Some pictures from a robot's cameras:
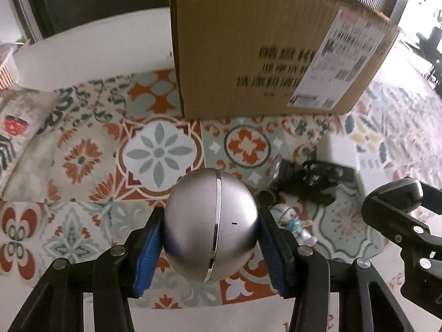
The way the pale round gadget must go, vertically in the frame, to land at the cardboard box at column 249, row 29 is up.
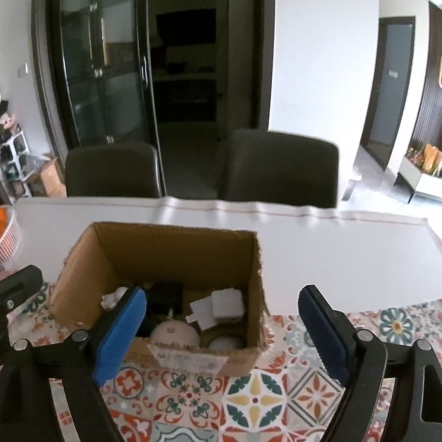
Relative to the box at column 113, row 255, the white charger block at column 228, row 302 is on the right in the image.
